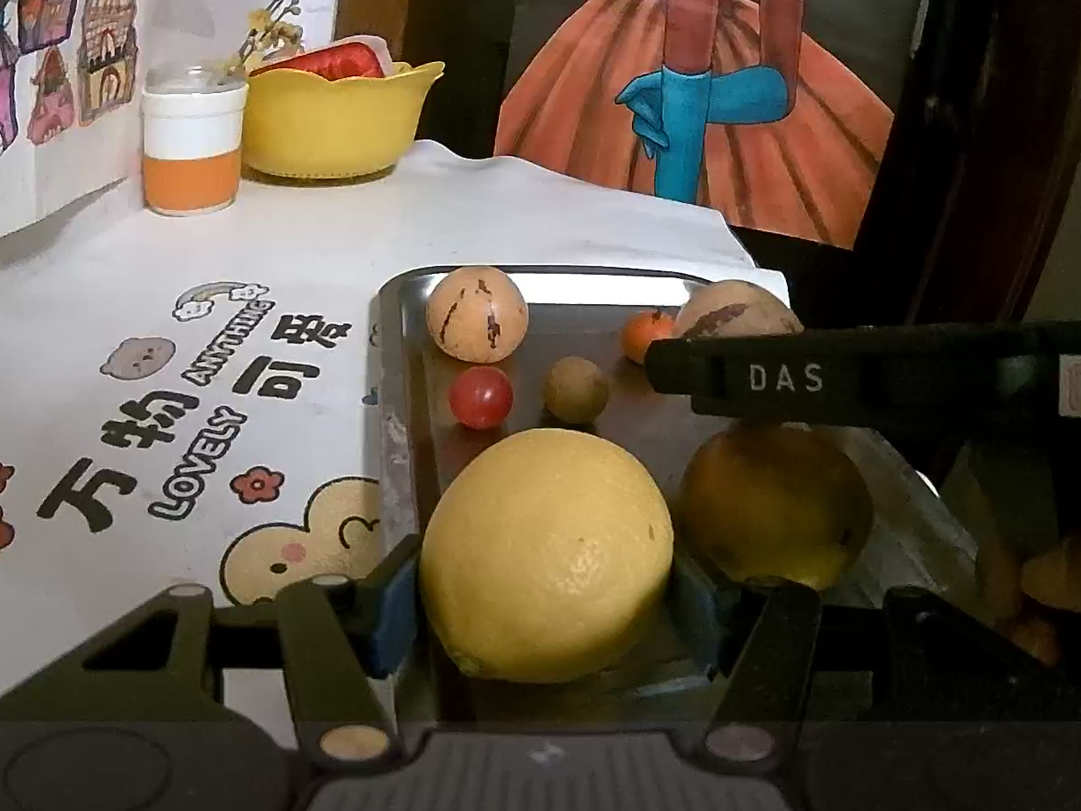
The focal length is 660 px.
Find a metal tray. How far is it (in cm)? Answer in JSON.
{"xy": [400, 347], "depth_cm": 27.7}
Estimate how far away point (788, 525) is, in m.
0.16
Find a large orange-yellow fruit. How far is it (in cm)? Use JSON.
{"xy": [774, 515], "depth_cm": 16.5}
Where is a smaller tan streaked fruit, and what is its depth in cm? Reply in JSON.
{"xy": [476, 314], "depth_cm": 28.0}
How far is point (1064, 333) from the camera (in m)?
0.10
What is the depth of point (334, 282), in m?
0.35
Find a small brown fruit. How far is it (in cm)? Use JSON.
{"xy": [576, 387], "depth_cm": 25.7}
